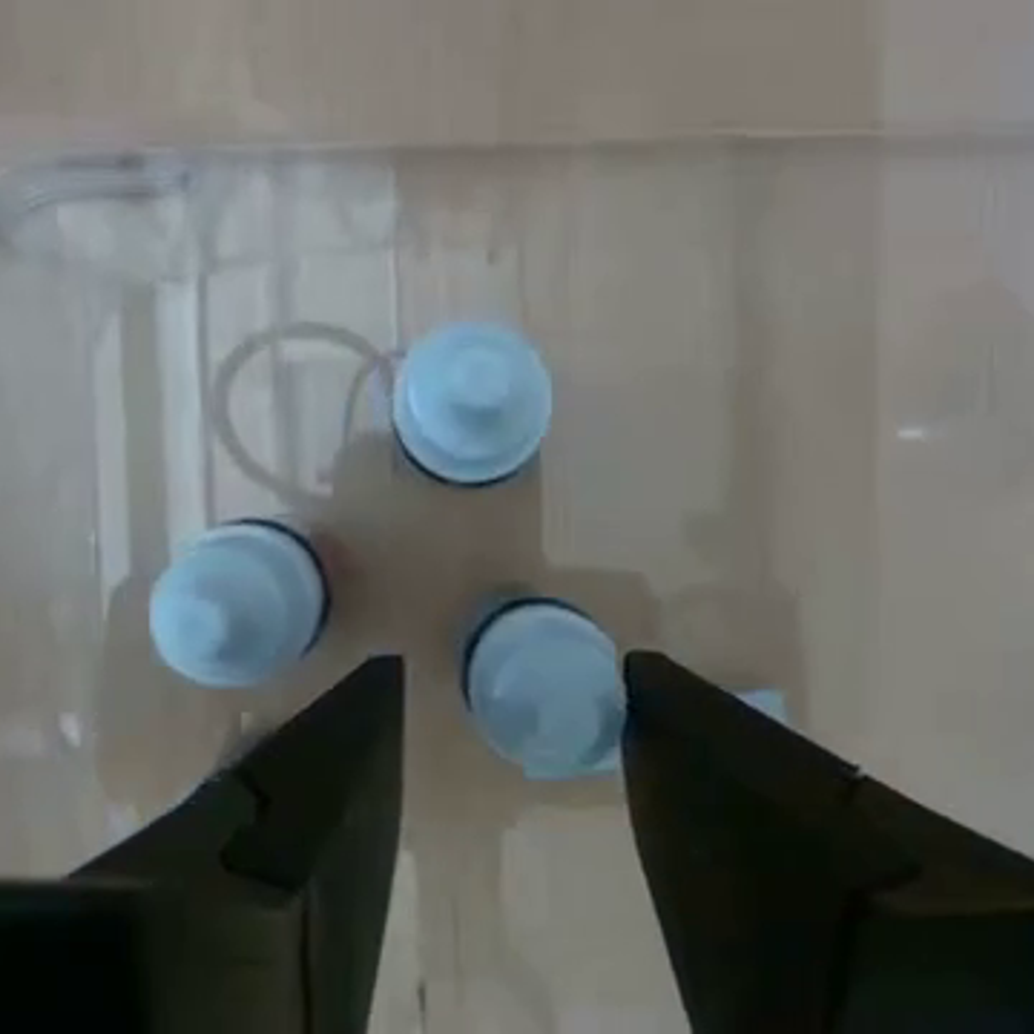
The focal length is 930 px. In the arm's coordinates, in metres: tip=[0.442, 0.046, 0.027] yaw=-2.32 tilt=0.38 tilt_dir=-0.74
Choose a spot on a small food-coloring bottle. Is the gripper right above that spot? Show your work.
Small food-coloring bottle: pixel (544, 685)
Spot straight below the gripper: (519, 689)
Offset right in the picture: about 0.001 m
Offset up in the picture: about 0.001 m
Picture right, in the arm's axes = (cos(yaw), sin(yaw)) = (cos(-2.32), sin(-2.32)) = (-0.681, -0.732)
Picture up, in the arm's axes = (-sin(yaw), cos(yaw)) = (0.732, -0.681)
Move = offset right * picture right + offset up * picture up = 0.001 * (-0.681, -0.732) + 0.001 * (0.732, -0.681) = (0.000, -0.001) m
Target = tip + move = (0.442, 0.046) + (0.000, -0.001) = (0.442, 0.045) m
Distance to move = sqrt(0.000^2 + (-0.001)^2) = 0.001 m
Lined up (within 0.02 m)? 0.001 < 0.02, so yes
